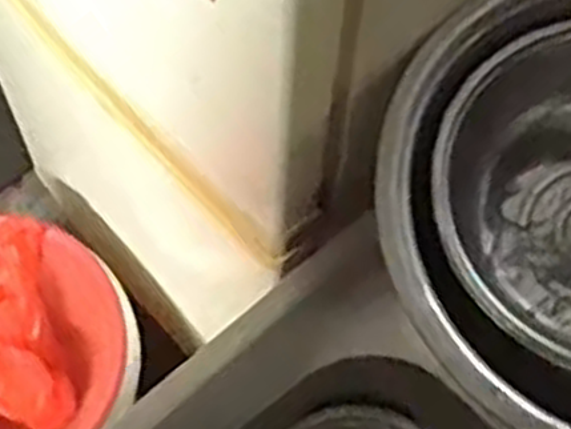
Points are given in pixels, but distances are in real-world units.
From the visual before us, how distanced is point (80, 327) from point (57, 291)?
51mm

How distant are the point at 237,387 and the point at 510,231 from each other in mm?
211

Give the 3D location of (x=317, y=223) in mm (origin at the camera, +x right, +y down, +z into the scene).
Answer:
(23, 7, 750)

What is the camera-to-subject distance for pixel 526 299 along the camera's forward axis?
2.244ft

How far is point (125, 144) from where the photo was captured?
123.6 centimetres

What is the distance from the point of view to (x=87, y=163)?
1242mm

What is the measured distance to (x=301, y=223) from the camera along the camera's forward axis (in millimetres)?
744

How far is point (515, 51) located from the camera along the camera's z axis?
0.666 m

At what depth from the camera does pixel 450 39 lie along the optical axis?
0.646 metres

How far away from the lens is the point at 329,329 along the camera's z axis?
67.3cm

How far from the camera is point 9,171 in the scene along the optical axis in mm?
1594

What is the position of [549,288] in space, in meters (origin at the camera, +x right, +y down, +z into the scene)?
(0.179, 0.051, 0.695)

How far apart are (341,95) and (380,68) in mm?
29

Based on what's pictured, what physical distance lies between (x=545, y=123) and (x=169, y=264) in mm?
691

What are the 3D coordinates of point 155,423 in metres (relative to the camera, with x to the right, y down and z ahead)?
(-0.082, 0.131, 0.638)

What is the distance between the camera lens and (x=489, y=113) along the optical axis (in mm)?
681

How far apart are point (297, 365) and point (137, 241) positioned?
0.654 m
